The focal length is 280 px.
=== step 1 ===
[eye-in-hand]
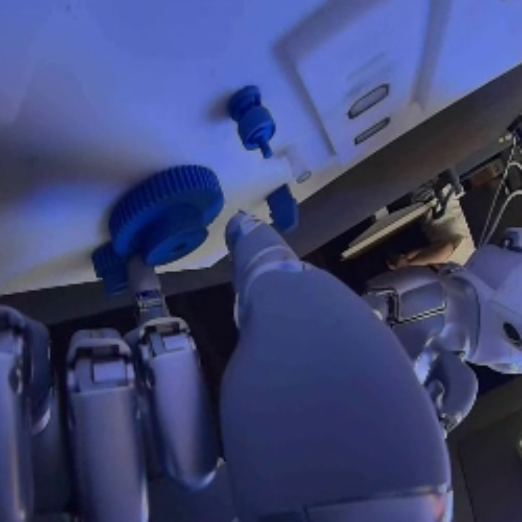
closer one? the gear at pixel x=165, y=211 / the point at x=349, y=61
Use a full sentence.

Of the gear at pixel x=165, y=211 and the point at x=349, y=61, the camera is closer to the point at x=349, y=61.

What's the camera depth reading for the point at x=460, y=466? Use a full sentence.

The depth of the point at x=460, y=466 is 175.3 cm.

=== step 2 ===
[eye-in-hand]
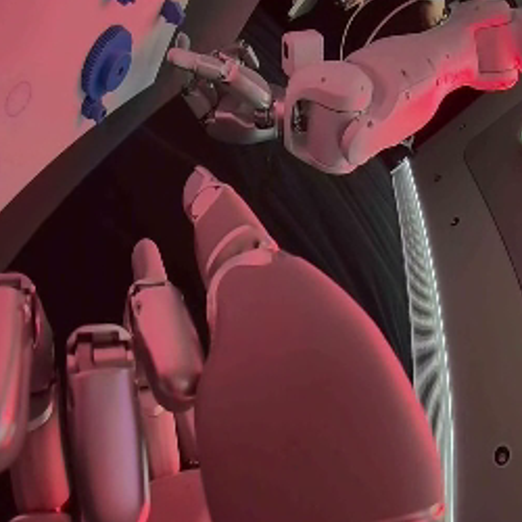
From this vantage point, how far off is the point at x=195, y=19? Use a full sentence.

The point at x=195, y=19 is at a depth of 36.0 cm.

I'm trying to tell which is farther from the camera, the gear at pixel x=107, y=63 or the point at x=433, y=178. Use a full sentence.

Of the pair the gear at pixel x=107, y=63 and the point at x=433, y=178, the one farther out is the point at x=433, y=178.

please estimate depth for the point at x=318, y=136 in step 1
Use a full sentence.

The depth of the point at x=318, y=136 in step 1 is 15.8 cm.

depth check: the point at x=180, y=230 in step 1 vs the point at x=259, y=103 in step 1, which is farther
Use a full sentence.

Of the point at x=180, y=230 in step 1 and the point at x=259, y=103 in step 1, the camera is farther from the point at x=180, y=230 in step 1.

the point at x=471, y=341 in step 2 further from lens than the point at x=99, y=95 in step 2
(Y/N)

Y

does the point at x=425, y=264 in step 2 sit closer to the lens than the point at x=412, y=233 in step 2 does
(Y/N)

Y

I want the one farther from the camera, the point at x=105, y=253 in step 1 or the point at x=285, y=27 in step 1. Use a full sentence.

Of the point at x=105, y=253 in step 1 and the point at x=285, y=27 in step 1, the more distant from the viewpoint is the point at x=105, y=253 in step 1.

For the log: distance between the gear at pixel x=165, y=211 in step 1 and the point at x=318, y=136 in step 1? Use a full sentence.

A string stretched from the gear at pixel x=165, y=211 in step 1 to the point at x=318, y=136 in step 1 would measure 9.3 cm.

